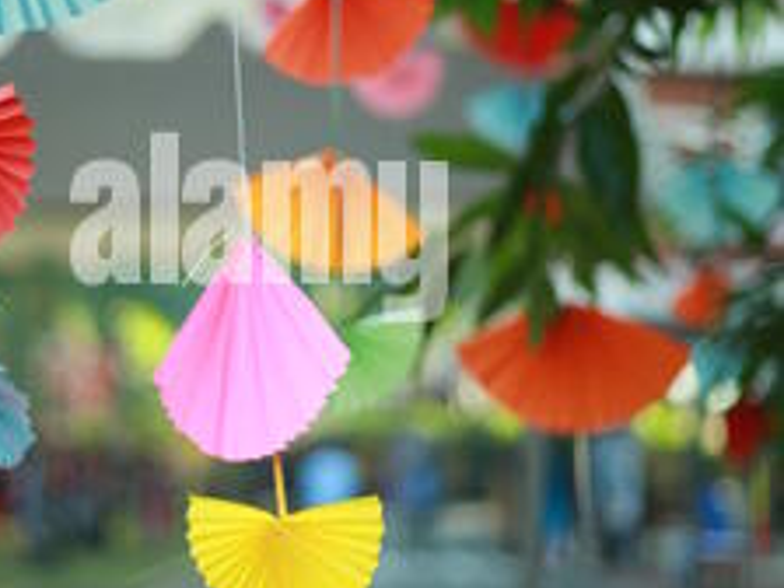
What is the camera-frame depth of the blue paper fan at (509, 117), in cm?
302.1
